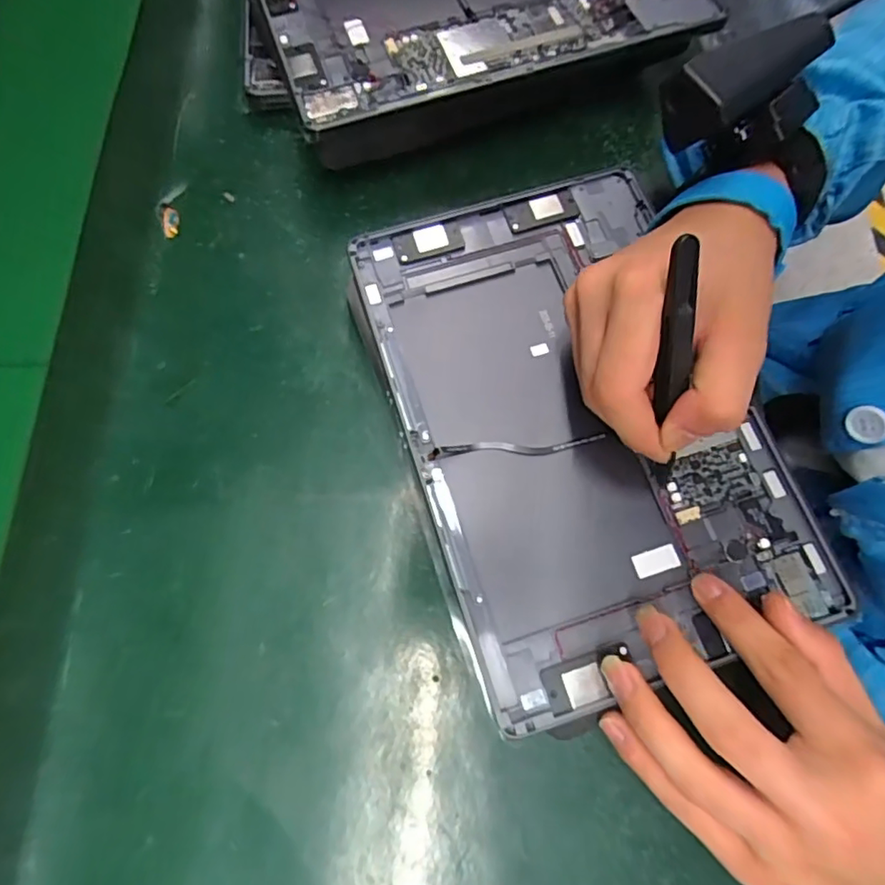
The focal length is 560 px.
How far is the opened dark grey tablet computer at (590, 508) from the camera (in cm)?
27.9
